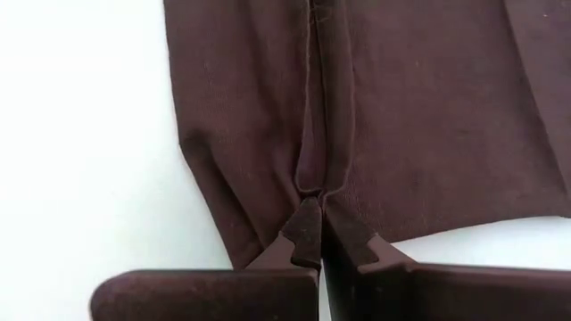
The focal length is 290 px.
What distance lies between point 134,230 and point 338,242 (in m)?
0.093

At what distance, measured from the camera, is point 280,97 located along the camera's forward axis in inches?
5.30

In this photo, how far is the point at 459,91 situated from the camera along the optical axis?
0.472 feet

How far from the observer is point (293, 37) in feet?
0.448

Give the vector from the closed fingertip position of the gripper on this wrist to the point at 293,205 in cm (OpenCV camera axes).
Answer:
(-1.0, 0.1, 1.7)

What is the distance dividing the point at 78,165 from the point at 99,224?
0.027 meters

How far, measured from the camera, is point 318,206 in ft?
0.313

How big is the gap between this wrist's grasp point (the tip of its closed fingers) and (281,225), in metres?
0.024

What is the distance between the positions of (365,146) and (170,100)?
92 mm

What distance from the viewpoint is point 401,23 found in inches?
5.68

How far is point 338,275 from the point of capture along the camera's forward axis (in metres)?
0.073

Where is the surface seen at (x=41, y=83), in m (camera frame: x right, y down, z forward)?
(-0.111, -0.035, 0.126)

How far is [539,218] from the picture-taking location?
0.145 meters

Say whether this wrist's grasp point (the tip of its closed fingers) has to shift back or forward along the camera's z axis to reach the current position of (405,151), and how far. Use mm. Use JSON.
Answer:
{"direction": "forward", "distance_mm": 27}

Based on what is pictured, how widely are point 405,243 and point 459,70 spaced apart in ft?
0.298

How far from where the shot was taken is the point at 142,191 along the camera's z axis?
125 millimetres

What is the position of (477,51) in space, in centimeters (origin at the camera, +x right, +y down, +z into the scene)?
(9.5, -5.6, 14.6)

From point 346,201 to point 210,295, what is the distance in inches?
3.98

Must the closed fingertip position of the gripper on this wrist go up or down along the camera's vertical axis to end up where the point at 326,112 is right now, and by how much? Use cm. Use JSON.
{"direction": "up", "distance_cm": 4.1}

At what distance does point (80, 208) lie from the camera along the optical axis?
12.1cm

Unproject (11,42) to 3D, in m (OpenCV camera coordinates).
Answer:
(-0.123, -0.052, 0.125)

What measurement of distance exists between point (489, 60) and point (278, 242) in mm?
148
